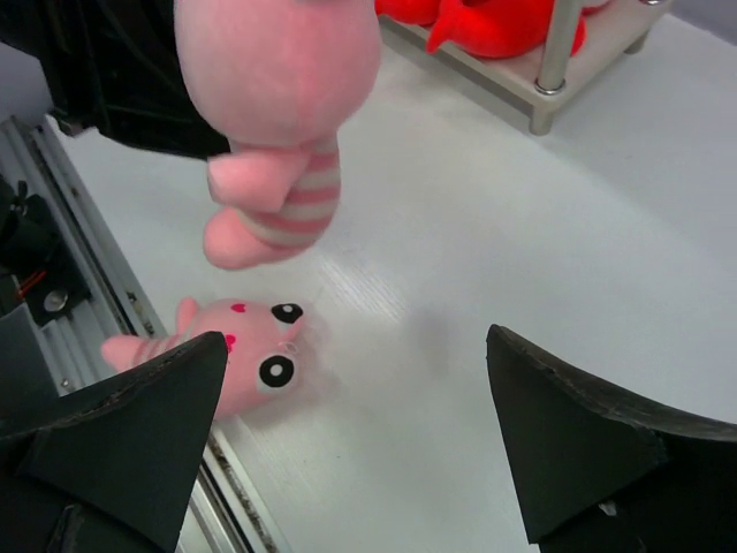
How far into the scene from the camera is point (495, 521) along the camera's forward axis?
0.37m

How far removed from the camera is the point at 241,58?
16.3 centimetres

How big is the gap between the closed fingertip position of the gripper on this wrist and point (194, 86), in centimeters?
12.0

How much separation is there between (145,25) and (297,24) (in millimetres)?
112

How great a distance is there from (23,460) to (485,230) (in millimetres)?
452

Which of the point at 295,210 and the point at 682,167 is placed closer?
the point at 295,210

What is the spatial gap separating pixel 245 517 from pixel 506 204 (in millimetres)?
398

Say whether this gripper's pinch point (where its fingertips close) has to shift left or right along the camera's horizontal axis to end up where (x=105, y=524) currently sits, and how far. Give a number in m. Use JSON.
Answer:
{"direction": "left", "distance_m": 0.043}

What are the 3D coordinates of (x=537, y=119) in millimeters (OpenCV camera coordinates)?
(180, -174, 490)

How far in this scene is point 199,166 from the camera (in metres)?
0.59

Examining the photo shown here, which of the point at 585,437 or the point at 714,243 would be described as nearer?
the point at 585,437

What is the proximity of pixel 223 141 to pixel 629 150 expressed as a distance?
427 millimetres

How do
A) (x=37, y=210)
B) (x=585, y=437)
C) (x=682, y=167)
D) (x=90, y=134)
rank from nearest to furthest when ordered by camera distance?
(x=585, y=437), (x=682, y=167), (x=37, y=210), (x=90, y=134)

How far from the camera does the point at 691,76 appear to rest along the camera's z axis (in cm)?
50.3

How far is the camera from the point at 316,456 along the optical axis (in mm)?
417

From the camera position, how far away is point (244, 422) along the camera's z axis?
0.44 metres

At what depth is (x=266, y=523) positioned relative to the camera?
0.40m

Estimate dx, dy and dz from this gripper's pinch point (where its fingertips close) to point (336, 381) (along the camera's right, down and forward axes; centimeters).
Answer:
(-2.8, 7.9, 29.2)

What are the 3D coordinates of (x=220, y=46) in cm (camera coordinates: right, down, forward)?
(-5.4, -8.4, 16.3)

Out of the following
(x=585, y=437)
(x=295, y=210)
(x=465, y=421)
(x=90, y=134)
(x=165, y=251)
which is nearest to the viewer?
(x=585, y=437)

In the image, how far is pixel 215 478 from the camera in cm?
42.7

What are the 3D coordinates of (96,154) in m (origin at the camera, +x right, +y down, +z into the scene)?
(-0.387, -0.176, 0.634)

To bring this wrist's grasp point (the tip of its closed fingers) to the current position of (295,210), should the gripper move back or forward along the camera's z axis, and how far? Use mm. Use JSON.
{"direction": "forward", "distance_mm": 90}

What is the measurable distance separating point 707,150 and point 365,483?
476 mm

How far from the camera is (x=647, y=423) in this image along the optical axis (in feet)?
0.23

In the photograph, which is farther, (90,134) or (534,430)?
(90,134)

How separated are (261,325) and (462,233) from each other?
225 mm
